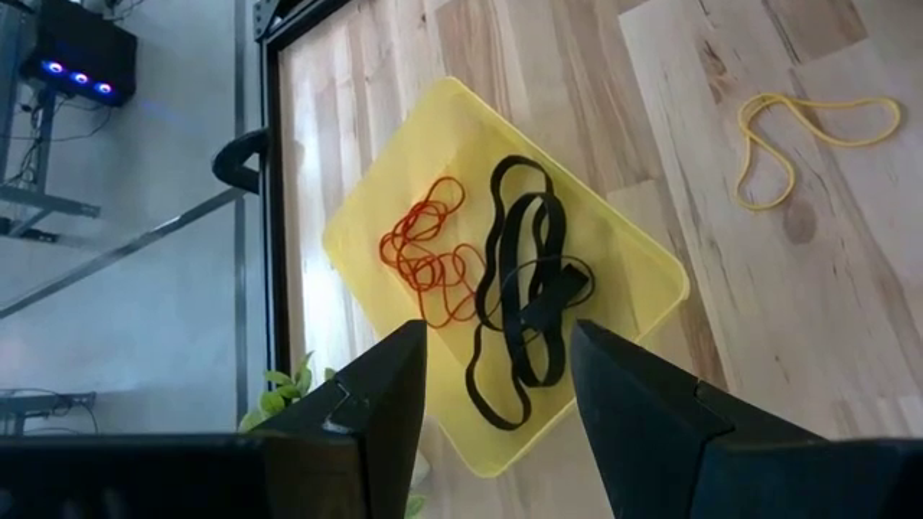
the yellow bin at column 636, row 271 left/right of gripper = right
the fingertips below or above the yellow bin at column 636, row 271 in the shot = below
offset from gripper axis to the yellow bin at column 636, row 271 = right by 11.3 centimetres, down by 6.4 centimetres
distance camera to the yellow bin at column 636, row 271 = 33.5 centimetres
